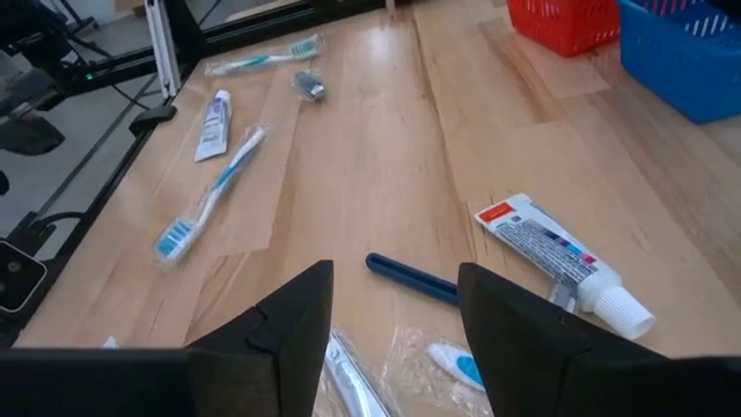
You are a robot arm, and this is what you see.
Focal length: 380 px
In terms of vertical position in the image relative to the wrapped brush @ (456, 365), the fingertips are further up.
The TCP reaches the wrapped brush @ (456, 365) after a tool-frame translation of 3 centimetres right, 8 centimetres down and 5 centimetres forward.
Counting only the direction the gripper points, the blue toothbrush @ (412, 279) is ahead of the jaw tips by 9 centimetres.
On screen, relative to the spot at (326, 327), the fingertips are higher.
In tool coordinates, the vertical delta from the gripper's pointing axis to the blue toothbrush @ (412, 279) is 6 centimetres down.
